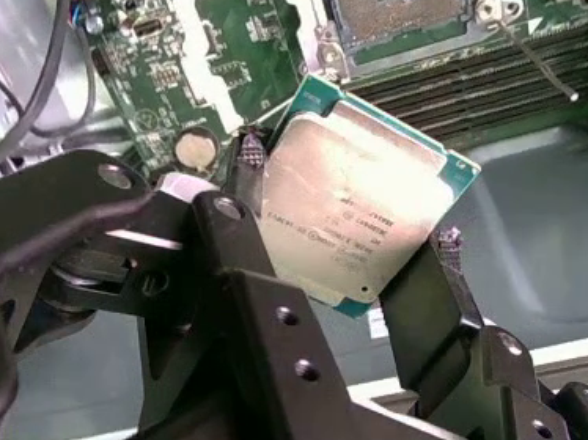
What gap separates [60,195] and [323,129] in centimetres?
6.3

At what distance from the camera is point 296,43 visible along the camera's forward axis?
29.0cm

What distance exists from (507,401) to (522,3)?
0.226m

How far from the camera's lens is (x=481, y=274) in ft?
0.794

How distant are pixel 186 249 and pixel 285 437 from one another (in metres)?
0.050

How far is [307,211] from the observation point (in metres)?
0.148

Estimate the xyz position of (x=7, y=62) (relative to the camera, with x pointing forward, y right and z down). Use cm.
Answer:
(31.1, -14.2, -7.8)

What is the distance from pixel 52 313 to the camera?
3.99 inches

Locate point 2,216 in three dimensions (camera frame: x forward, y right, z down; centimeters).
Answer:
(8.6, -4.0, -0.1)

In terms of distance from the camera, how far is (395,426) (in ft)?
0.295

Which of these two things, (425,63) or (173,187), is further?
(425,63)

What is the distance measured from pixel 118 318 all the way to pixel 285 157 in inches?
7.11

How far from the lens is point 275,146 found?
0.141 metres

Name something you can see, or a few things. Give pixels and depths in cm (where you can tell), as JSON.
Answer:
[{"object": "thin wire lever", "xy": [547, 71]}, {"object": "cpu cover", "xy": [241, 22], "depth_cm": 28.4}]

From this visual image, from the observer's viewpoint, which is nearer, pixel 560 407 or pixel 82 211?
pixel 82 211

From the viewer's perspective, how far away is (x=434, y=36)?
0.933ft

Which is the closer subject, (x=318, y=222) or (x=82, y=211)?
(x=82, y=211)

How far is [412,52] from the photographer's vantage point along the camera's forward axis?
0.947ft
